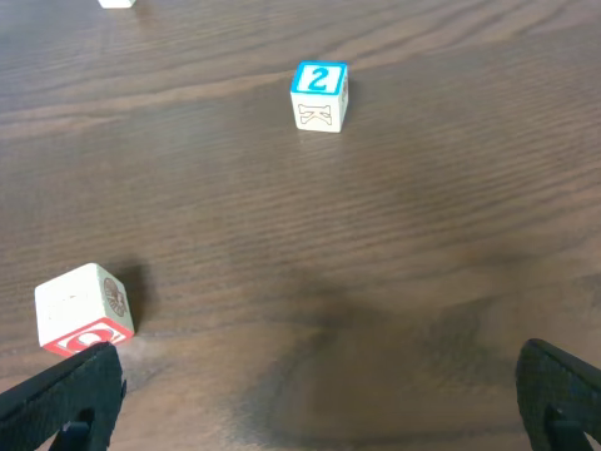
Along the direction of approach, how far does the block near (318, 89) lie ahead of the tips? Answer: 17.4 cm more.
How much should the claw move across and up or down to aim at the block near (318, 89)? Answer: 0.2 cm right and 4.4 cm up, then it's aligned.
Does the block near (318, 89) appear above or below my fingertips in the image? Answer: The block near (318, 89) appears above the fingertips in the image.
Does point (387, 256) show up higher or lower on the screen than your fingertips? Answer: In the picture, point (387, 256) appears higher than the fingertips.
